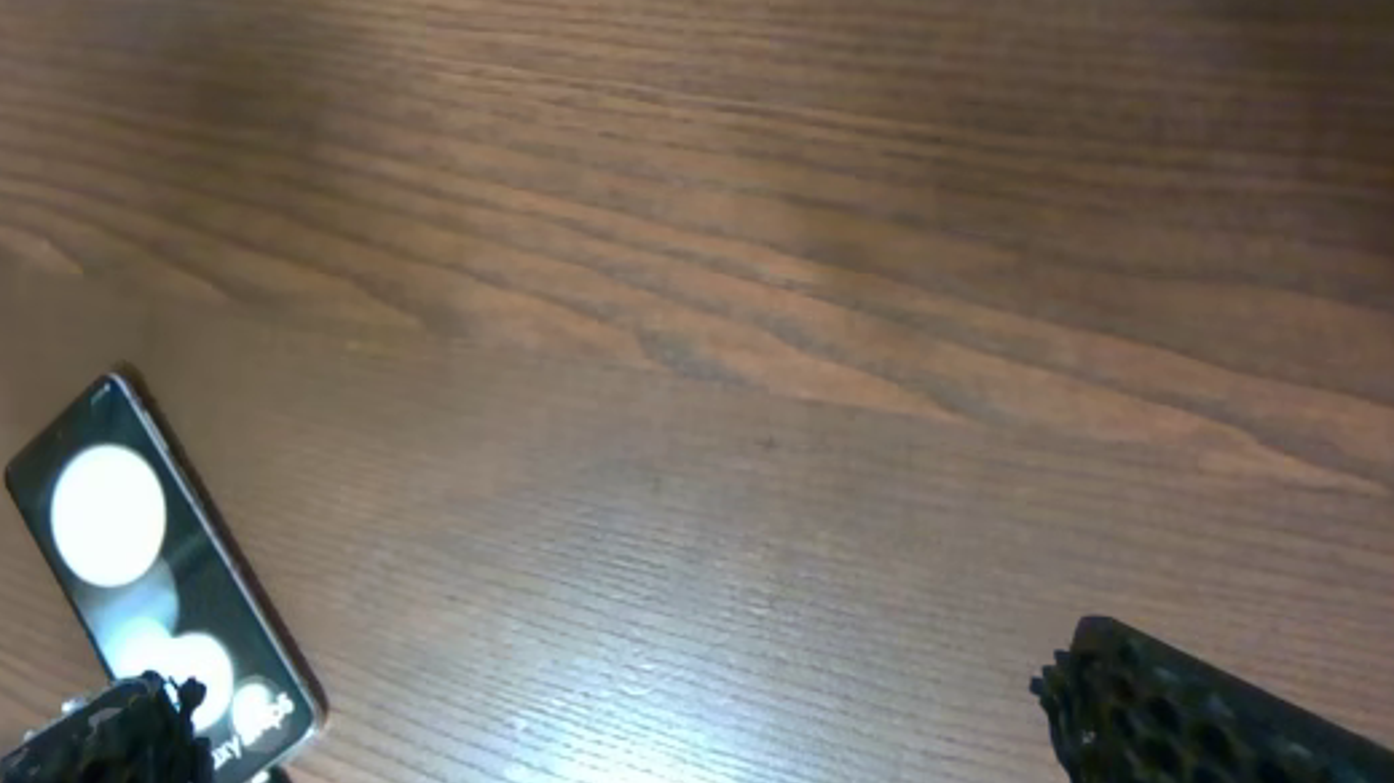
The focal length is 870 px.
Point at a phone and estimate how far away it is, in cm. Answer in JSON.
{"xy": [154, 575], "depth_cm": 33.1}
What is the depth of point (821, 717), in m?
0.267
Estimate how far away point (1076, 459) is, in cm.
25.2
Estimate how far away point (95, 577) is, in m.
0.338
